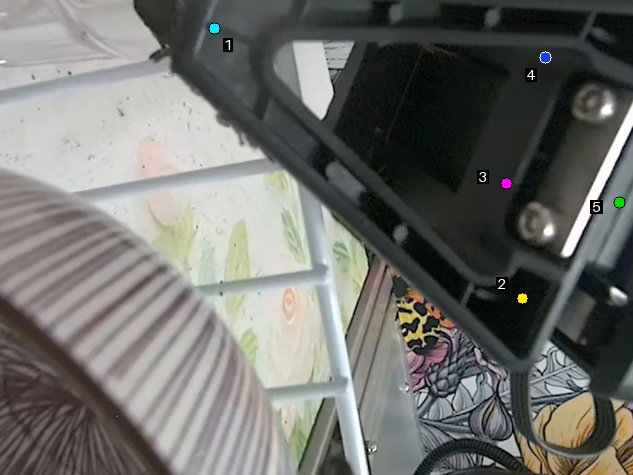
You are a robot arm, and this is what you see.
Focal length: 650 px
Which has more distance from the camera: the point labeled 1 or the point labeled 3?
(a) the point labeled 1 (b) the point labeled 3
b
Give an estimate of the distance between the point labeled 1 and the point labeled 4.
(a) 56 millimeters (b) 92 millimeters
a
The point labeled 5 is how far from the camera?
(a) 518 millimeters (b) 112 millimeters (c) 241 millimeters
b
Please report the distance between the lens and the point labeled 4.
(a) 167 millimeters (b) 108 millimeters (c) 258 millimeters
b
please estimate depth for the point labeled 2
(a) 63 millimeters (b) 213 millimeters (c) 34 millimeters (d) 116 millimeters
d
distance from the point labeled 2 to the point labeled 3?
18 millimeters
